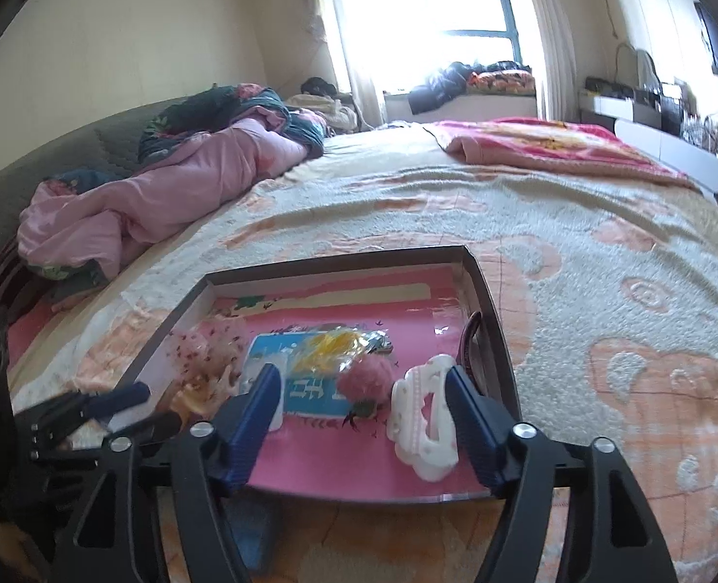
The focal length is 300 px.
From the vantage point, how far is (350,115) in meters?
2.03

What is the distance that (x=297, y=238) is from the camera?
0.46 metres

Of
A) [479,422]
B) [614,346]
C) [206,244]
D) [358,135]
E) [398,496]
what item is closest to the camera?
[479,422]

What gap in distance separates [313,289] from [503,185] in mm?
386

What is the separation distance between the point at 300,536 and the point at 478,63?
324.4 centimetres

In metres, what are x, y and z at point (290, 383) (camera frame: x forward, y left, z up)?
(0.215, 0.052, -0.069)

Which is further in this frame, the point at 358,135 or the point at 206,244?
the point at 358,135

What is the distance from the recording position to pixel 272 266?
319 mm

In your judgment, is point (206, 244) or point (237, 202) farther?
point (237, 202)

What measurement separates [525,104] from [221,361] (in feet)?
9.45

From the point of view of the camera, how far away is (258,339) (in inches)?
10.44

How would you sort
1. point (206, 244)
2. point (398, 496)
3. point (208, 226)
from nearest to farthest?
1. point (398, 496)
2. point (206, 244)
3. point (208, 226)

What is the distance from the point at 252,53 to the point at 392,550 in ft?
10.70

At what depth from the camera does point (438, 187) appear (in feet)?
1.66

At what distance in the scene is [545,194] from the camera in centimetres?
41.9

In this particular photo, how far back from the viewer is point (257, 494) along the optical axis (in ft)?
0.42

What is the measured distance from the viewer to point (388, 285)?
298 millimetres

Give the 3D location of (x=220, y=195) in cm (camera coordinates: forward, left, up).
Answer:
(73.4, 38.3, 26.7)

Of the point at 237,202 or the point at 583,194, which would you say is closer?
the point at 583,194

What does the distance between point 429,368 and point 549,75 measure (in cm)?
279.8

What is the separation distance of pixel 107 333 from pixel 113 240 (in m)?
0.35

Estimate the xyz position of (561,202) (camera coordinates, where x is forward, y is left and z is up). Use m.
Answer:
(0.395, -0.333, 0.149)

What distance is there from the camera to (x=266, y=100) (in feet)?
3.31
